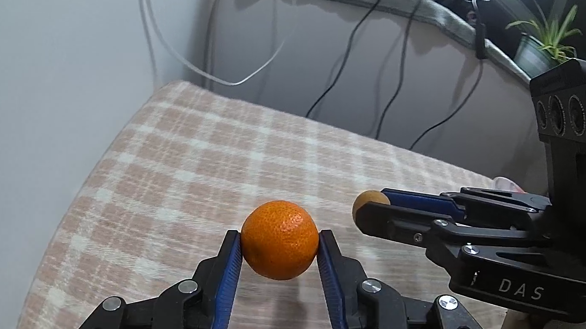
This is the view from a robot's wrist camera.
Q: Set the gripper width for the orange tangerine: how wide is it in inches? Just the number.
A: 1.3
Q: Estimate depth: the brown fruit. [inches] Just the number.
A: 5.7
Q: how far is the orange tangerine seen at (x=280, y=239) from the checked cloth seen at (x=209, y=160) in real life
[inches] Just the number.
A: 4.6
